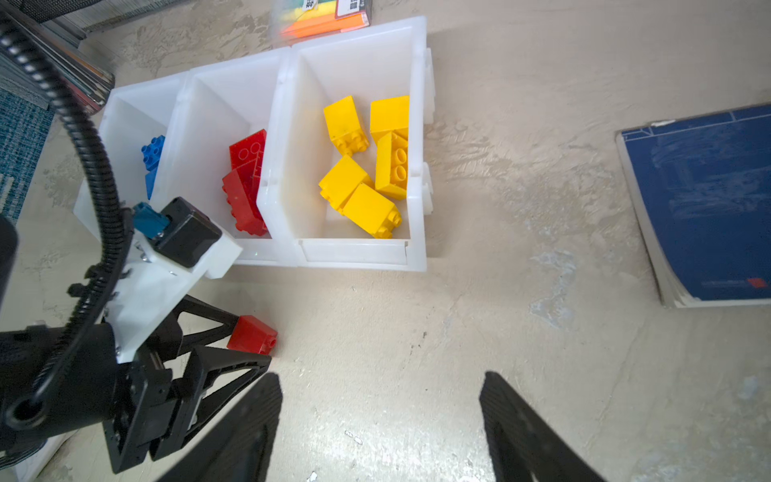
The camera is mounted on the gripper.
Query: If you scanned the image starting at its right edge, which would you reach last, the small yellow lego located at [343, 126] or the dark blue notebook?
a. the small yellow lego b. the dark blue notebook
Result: a
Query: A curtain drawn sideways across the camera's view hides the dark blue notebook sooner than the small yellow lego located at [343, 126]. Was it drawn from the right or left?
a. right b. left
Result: a
